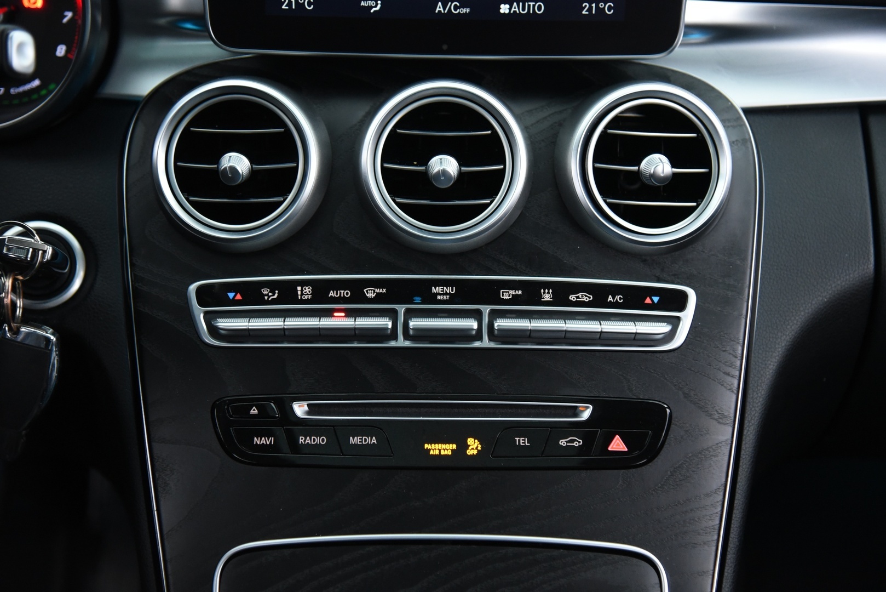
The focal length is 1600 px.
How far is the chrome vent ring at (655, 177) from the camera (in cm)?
74.8
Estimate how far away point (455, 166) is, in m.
0.734
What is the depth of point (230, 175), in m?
0.734
